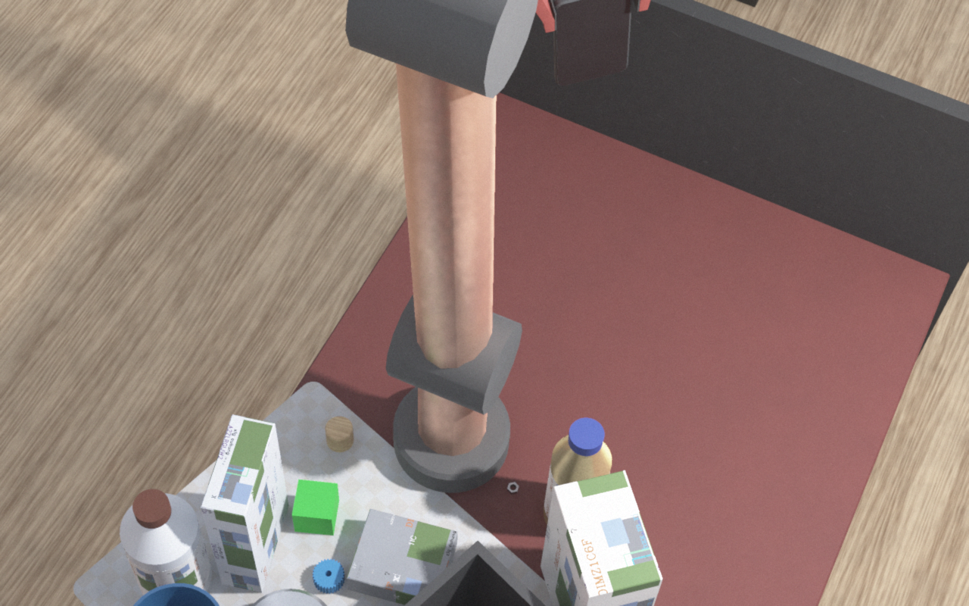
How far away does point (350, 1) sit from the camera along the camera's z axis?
3.019 feet

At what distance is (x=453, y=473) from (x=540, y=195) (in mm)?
356

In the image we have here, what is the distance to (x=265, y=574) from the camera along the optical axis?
140.9 cm

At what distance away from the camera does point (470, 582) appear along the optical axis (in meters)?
1.351

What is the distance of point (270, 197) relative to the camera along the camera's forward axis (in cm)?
267.1

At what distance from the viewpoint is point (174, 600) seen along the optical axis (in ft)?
4.294

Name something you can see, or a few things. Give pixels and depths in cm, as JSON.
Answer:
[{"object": "cylinder", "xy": [339, 434], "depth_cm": 146.9}, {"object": "box", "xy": [246, 503], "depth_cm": 127.8}]

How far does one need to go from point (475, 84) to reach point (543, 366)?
654 millimetres

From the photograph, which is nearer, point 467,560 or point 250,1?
point 467,560

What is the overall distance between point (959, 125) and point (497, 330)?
1.599ft

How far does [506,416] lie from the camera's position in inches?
58.18

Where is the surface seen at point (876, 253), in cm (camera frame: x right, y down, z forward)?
(40.7, -5.2, 163.4)

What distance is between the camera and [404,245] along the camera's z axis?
1.619 m

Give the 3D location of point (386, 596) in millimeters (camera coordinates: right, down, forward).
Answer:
(-88, 262, 1403)

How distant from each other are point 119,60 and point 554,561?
1.755m

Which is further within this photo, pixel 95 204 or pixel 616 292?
pixel 95 204

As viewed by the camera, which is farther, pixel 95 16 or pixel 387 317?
pixel 95 16

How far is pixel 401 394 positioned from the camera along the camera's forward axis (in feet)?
5.006
